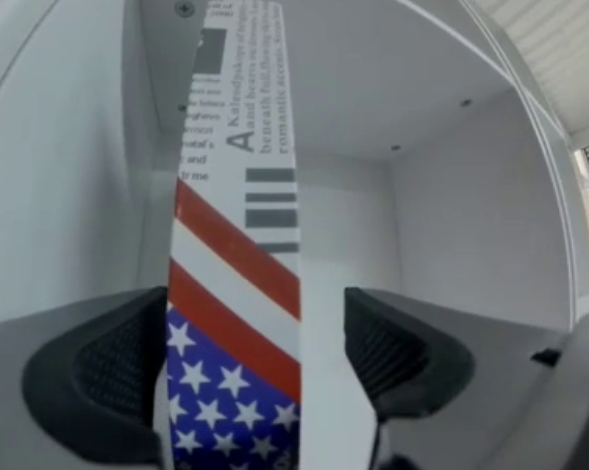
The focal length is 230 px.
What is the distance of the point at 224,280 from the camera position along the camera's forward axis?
6.4 cm

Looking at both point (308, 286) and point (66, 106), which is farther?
point (308, 286)

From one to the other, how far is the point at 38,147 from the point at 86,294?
94mm

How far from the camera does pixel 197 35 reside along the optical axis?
0.13 metres

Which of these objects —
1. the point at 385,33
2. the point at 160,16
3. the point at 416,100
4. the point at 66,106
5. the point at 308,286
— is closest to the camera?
the point at 66,106

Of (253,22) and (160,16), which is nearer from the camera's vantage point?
(253,22)

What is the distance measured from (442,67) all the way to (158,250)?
360mm

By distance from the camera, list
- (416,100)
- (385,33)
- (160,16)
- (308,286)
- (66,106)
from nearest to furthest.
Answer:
(66,106), (160,16), (385,33), (416,100), (308,286)

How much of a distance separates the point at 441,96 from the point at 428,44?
3.41 inches

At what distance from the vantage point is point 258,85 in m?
0.07

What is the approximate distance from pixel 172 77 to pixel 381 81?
0.21 meters

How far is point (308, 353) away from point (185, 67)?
37.1 cm

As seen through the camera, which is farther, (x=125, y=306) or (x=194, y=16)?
(x=194, y=16)

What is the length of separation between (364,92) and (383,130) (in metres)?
0.09

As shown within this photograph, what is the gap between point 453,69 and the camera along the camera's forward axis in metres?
0.18

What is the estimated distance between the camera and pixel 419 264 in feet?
1.17

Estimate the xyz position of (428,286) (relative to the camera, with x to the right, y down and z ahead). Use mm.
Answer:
(197, 81, 340)

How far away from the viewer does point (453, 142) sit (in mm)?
287

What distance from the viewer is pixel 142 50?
0.402ft

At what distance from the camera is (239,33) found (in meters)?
0.07

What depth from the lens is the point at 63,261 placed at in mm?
80

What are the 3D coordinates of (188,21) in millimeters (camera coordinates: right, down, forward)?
(-74, -152, 113)

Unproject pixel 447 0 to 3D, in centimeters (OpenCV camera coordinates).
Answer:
(26.5, -34.3, 22.9)
